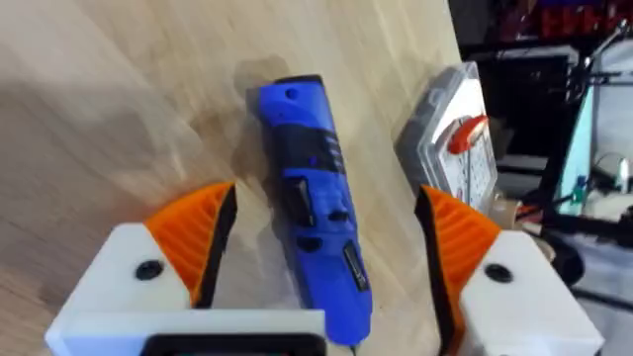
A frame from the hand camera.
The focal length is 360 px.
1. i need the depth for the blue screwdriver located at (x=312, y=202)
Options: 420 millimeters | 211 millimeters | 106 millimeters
211 millimeters
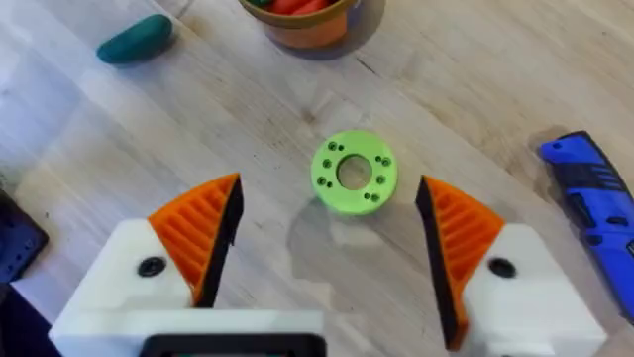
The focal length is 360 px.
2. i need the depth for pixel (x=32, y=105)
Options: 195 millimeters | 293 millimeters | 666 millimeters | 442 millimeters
442 millimeters
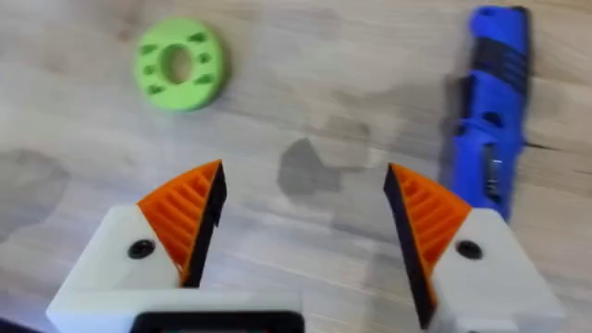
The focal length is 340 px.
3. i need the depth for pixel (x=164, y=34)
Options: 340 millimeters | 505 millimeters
340 millimeters
